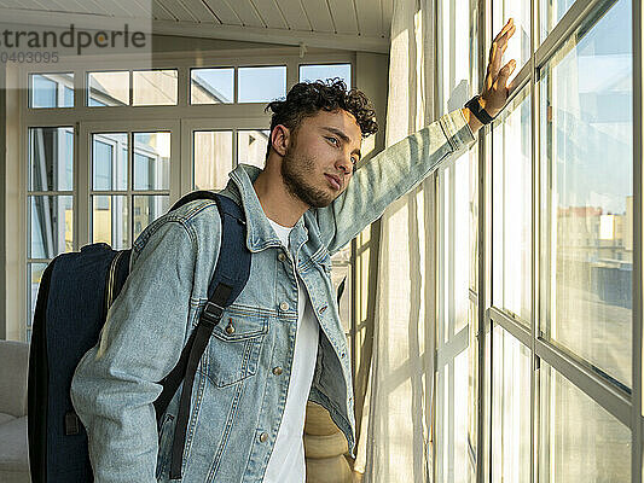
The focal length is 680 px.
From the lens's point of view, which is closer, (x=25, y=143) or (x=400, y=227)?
(x=400, y=227)

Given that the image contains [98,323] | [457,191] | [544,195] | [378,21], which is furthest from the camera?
[378,21]

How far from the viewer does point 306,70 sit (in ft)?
15.2

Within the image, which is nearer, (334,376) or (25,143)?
(334,376)

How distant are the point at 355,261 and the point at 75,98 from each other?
93.2 inches

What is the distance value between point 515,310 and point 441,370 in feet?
2.42

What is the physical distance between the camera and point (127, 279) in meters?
1.40

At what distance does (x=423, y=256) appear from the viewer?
2.00 metres

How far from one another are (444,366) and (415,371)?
0.28m

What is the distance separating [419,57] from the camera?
2341 mm

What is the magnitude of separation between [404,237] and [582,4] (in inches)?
58.3

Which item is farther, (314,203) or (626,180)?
(314,203)

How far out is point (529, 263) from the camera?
136 centimetres

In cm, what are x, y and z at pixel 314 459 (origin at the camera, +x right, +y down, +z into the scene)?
(-4, 115, 357)

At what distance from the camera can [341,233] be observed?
1796 millimetres

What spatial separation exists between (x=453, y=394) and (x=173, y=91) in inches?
129

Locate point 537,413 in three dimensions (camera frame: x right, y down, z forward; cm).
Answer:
(39, 31, 121)

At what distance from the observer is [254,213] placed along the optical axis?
4.96ft

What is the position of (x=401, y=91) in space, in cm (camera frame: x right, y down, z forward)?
(32, -61, 273)

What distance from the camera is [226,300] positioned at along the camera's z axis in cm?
141

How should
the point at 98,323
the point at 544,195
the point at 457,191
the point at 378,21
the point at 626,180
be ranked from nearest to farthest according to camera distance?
the point at 626,180, the point at 544,195, the point at 98,323, the point at 457,191, the point at 378,21

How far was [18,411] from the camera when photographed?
4.06 m

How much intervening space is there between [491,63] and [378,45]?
2905mm
